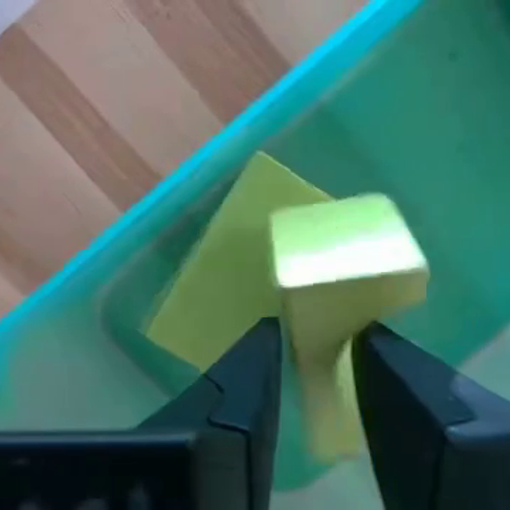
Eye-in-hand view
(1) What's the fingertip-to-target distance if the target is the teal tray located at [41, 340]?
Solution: around 4.1 in
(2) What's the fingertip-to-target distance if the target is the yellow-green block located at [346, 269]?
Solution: around 0.9 in
